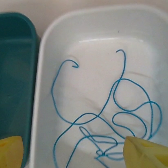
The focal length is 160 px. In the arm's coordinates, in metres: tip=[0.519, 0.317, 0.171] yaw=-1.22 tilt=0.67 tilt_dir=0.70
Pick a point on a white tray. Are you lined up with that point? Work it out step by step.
White tray: at (100, 30)
Spot straight below the gripper: (99, 125)
Offset right in the image ≈ 0.007 m
Offset up in the image ≈ 0.137 m
Image right, in the arm's axes = (cos(yaw), sin(yaw)) = (cos(-1.22), sin(-1.22)) = (0.344, -0.939)
Image up, in the arm's axes = (-sin(yaw), cos(yaw)) = (0.939, 0.344)
Move = offset right × image right + offset up × image up = 0.007 × (0.344, -0.939) + 0.137 × (0.939, 0.344) = (0.131, 0.041) m
New position = tip + move = (0.519, 0.317) + (0.131, 0.041) = (0.650, 0.358) m
Distance to move = √(0.131² + 0.041²) = 0.137 m
Lined up (within 0.02 m)? 0.137 ≥ 0.02, so no
